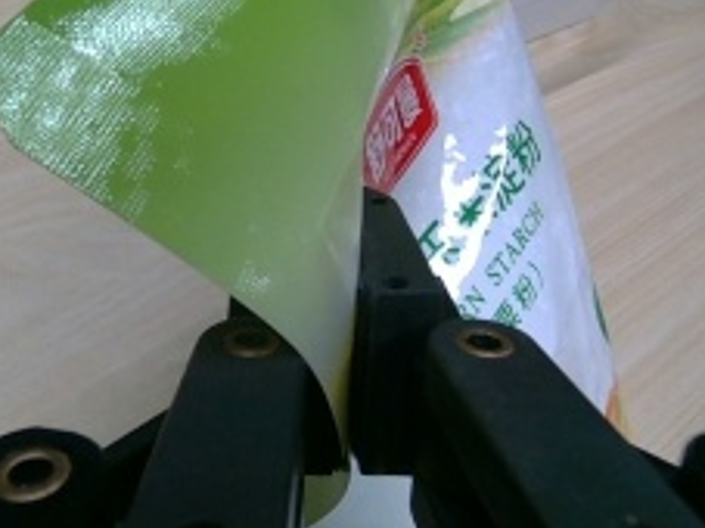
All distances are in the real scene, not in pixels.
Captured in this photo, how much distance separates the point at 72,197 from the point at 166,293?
49 millimetres

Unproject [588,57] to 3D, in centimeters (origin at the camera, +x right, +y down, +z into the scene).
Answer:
(12.7, -11.3, 37.7)

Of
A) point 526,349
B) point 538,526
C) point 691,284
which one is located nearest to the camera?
point 538,526

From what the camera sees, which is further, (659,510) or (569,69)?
(569,69)

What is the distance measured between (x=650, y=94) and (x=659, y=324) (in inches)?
5.87

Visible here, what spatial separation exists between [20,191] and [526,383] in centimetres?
20.2

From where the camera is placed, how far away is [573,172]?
0.322 m

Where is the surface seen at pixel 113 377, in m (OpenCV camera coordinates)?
(-0.073, 0.035, 0.201)

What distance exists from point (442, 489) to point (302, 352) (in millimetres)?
23

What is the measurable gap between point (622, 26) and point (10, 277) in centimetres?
36.2

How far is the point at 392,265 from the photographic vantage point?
0.091 metres

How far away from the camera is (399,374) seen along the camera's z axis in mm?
86

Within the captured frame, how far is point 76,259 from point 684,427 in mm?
230

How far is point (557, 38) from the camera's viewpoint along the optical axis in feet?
1.235

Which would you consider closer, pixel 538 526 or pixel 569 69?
pixel 538 526

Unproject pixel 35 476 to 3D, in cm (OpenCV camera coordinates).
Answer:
(-3.0, 2.0, 6.1)

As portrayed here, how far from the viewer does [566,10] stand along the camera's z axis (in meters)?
0.355

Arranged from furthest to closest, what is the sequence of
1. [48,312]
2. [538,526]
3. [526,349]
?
[48,312], [526,349], [538,526]

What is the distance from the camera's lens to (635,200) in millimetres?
327

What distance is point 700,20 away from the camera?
441 millimetres

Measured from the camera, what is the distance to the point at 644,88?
37.9 centimetres

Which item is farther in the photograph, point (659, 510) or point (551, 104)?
point (551, 104)

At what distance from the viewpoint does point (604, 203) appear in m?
0.318
